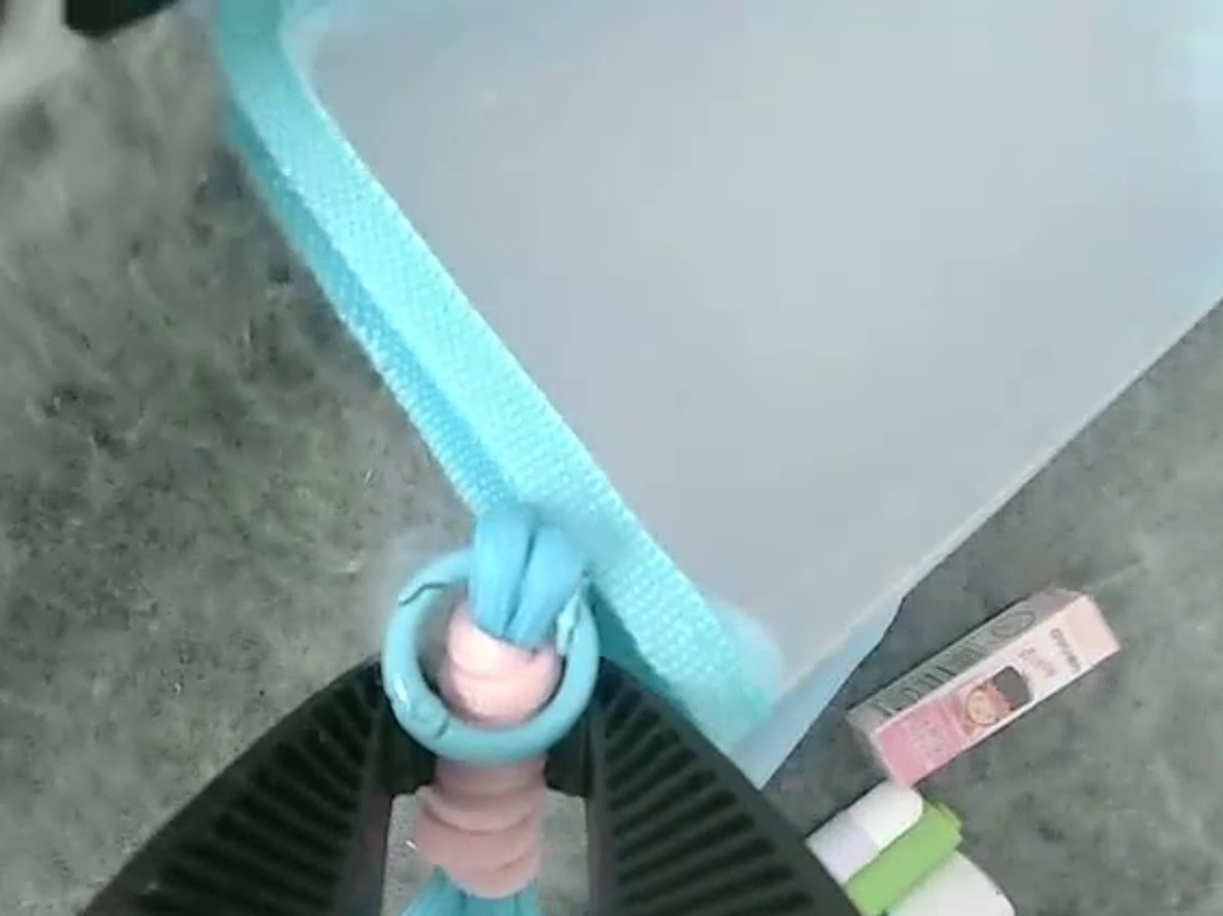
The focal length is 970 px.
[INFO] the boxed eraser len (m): 0.06
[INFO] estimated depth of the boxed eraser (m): 0.22
